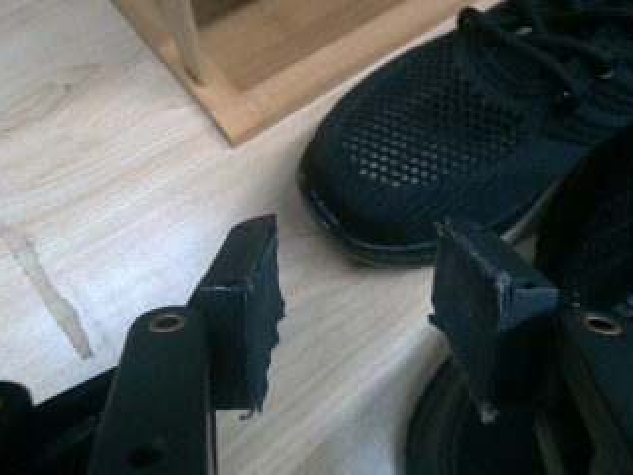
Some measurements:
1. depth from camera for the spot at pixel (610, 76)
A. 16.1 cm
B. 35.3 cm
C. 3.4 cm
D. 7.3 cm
A
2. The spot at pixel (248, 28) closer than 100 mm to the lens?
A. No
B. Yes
A
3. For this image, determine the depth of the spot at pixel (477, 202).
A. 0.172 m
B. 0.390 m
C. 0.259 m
A
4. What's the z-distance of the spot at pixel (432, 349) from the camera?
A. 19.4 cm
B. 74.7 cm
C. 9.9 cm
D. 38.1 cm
A
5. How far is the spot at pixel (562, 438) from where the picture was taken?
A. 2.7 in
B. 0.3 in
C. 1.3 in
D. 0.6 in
A
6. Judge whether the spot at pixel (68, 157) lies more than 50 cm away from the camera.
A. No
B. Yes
A
